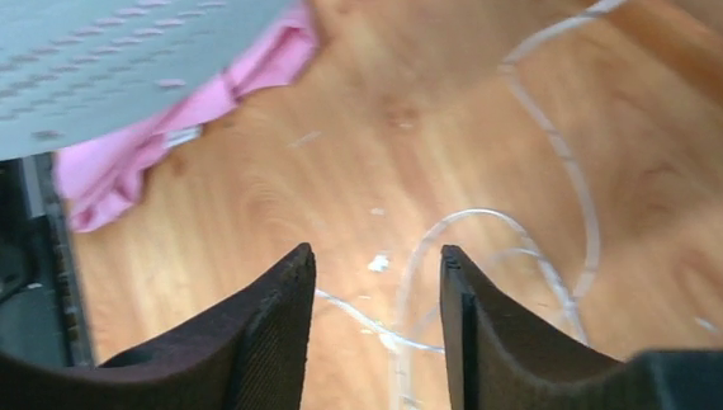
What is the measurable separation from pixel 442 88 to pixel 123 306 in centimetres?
26.6

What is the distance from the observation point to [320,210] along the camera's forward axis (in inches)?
12.91

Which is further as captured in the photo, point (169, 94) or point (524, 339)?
point (169, 94)

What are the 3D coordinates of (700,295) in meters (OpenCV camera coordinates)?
(0.147, 0.039, 0.226)

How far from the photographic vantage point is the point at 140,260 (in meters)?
0.39

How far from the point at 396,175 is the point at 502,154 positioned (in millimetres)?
61

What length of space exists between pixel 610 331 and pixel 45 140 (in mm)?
229

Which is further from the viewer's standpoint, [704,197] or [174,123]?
[174,123]

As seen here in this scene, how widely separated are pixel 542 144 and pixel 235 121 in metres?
0.20

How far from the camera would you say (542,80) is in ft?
0.90

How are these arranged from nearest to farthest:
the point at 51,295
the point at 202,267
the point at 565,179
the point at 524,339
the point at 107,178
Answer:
the point at 524,339, the point at 565,179, the point at 202,267, the point at 107,178, the point at 51,295

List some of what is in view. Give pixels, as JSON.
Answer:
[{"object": "cables", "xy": [592, 240]}]

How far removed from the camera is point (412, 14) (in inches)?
12.54

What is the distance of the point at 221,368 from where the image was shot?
73mm

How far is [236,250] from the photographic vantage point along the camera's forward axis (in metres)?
0.35

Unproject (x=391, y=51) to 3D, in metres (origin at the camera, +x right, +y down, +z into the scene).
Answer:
(0.018, -0.091, 0.322)

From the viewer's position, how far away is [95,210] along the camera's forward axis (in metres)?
0.41

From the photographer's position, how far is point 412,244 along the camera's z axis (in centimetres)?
29.5
